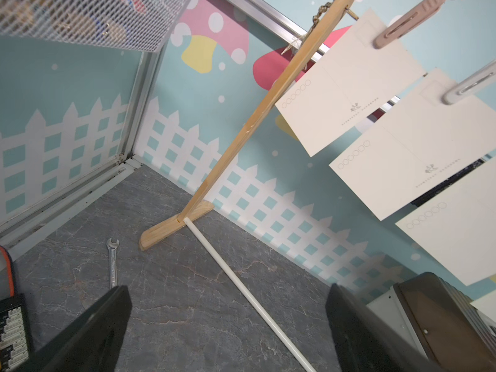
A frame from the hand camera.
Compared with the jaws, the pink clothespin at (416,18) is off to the right.
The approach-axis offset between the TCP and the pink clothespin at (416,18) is 198 mm.
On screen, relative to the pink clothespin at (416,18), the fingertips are lower.
